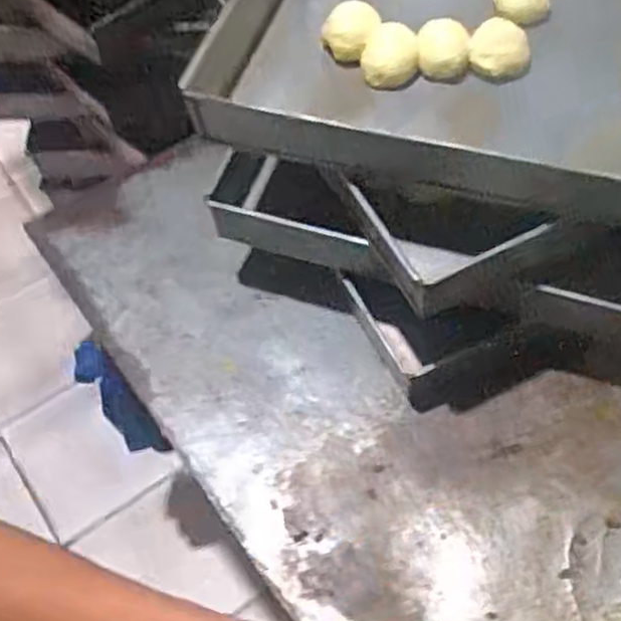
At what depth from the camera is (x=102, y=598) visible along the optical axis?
1.300 feet

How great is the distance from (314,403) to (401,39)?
34.8 cm

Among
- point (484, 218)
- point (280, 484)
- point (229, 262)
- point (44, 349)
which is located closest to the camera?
point (484, 218)

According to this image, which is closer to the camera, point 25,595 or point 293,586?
point 25,595

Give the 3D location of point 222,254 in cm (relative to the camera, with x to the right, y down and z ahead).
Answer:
(-9.0, -5.8, 82.0)

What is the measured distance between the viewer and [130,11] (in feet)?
3.290

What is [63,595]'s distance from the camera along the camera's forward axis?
0.394 m

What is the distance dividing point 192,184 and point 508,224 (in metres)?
0.370

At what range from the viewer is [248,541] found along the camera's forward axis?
67.8cm

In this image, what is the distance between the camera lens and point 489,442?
702mm

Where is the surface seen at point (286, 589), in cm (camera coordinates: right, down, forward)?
(-2.0, 24.2, 65.3)

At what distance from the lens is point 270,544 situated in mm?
671

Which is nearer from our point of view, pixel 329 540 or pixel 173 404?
pixel 329 540

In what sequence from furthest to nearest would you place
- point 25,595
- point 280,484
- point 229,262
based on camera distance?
1. point 229,262
2. point 280,484
3. point 25,595

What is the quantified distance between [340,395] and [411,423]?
0.076 meters

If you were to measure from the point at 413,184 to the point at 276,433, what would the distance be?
0.879 ft

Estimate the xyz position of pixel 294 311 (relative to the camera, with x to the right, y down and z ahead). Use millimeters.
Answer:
(-15, 1, 798)

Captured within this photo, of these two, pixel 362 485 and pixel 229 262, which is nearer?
pixel 362 485

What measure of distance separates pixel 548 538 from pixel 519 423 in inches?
4.48

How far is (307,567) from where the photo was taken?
2.151 ft

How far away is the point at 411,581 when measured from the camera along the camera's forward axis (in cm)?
63.4

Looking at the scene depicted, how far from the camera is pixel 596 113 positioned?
727mm

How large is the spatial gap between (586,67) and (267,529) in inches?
21.45
